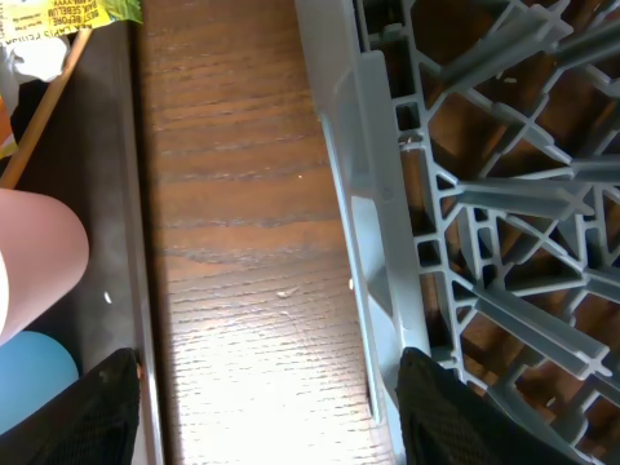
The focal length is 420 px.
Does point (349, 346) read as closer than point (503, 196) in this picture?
No

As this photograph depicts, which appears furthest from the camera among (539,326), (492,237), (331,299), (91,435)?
(331,299)

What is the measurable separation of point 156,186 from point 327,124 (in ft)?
0.314

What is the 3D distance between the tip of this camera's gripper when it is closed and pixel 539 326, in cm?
11.7

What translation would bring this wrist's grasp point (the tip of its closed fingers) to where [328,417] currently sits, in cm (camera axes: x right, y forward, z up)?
(1.9, 14.5, -7.1)

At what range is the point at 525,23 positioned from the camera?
0.131 m

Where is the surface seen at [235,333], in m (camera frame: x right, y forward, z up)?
(-0.042, 0.231, -0.057)

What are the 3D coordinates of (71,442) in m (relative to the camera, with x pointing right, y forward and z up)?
(-0.035, 0.058, -0.031)

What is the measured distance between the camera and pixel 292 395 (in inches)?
9.33

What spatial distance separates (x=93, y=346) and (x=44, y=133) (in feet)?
0.394

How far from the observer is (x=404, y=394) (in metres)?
0.083

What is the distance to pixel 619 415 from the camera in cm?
23.9

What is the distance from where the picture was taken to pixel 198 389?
9.24 inches

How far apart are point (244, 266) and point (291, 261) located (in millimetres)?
25

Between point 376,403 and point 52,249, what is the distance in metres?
0.182

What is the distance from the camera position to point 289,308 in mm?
230

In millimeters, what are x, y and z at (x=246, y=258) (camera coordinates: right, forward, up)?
(-35, 226, -14)

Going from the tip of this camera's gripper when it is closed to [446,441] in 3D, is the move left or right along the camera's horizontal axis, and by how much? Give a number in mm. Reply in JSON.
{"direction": "right", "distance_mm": 30}

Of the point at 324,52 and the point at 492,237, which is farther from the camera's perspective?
the point at 492,237

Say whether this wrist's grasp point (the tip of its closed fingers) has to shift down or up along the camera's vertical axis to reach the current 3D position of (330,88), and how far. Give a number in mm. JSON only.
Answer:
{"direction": "up", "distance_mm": 92}

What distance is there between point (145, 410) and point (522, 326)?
0.647 ft

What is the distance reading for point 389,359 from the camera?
168mm

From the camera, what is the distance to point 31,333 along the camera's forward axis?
21.6cm

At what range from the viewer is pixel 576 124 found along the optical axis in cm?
22.0

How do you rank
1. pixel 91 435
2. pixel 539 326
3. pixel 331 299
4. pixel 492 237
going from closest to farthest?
pixel 91 435 → pixel 539 326 → pixel 492 237 → pixel 331 299

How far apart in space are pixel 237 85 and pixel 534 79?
146 mm
